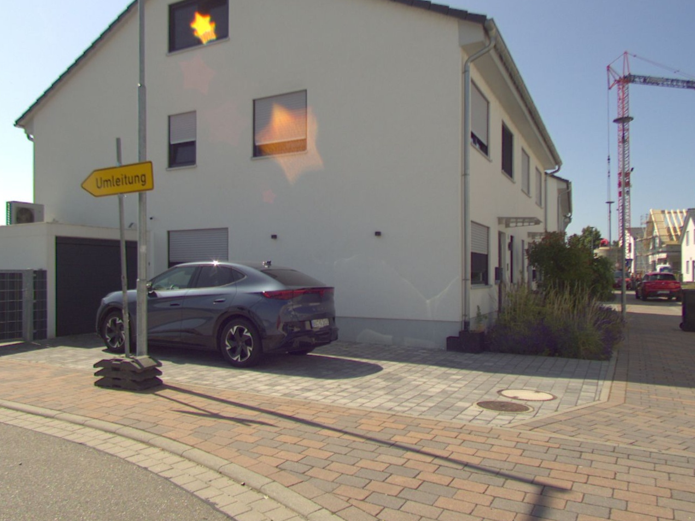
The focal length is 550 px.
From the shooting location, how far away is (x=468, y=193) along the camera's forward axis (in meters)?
10.4

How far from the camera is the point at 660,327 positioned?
589 inches

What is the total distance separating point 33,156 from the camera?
51.7 feet

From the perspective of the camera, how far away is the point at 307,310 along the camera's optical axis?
8.01 metres

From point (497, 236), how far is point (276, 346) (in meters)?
7.53

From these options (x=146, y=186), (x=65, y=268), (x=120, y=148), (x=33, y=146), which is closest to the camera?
(x=146, y=186)

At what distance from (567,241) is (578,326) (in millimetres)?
6357

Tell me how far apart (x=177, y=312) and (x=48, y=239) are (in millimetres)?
4489

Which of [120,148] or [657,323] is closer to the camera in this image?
[120,148]

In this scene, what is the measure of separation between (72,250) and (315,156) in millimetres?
5756

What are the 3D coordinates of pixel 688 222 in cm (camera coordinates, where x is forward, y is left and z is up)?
(6006, -3568, 390)

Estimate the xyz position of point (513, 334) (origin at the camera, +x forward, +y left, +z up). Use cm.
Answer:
(1017, -302, -132)

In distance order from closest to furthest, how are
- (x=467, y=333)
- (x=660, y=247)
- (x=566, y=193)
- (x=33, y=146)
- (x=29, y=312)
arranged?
(x=467, y=333)
(x=29, y=312)
(x=33, y=146)
(x=566, y=193)
(x=660, y=247)

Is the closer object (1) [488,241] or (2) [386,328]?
(2) [386,328]

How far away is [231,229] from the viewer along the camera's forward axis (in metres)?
12.5

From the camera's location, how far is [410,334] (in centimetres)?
1067

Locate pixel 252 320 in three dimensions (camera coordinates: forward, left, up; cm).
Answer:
(793, 139, -85)

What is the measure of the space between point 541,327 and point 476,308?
56.4 inches

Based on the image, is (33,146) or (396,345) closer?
(396,345)

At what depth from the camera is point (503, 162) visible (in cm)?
1438

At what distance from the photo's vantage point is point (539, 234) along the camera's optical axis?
18774 mm

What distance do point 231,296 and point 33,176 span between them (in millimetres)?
11187

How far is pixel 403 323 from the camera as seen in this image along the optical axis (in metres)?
10.7
